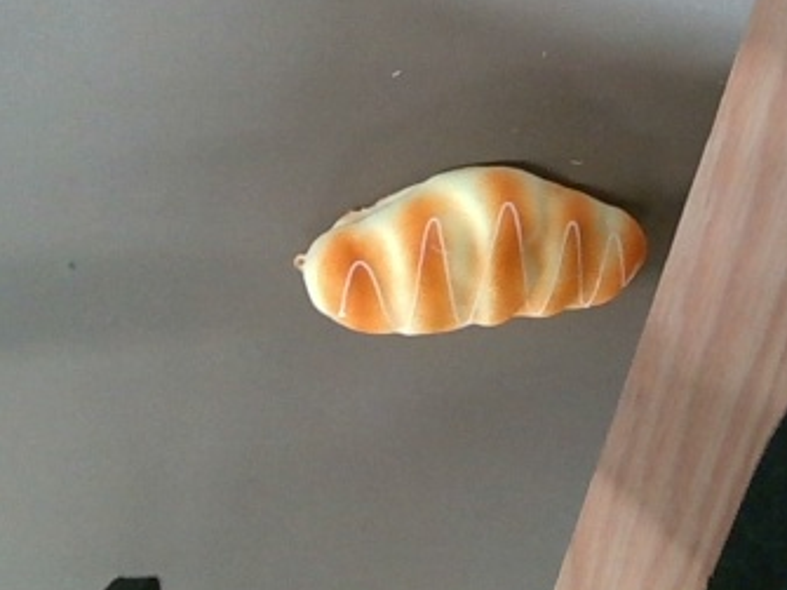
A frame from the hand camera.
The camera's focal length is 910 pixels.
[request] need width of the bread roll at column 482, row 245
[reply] 5.9 cm
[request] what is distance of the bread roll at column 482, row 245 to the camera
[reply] 33.1 cm
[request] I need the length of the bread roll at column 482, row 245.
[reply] 12.9 cm
